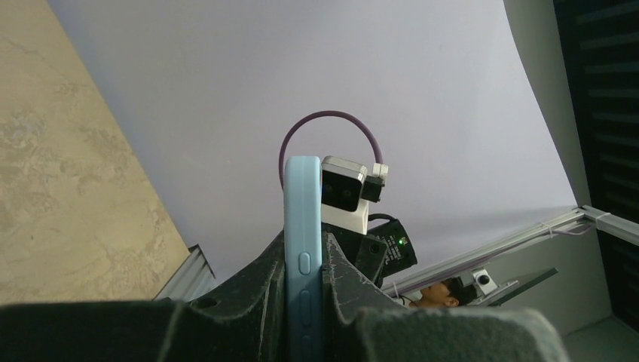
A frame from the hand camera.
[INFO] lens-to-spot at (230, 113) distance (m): 0.74
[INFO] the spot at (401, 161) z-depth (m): 0.78
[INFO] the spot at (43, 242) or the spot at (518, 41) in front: spot at (43, 242)
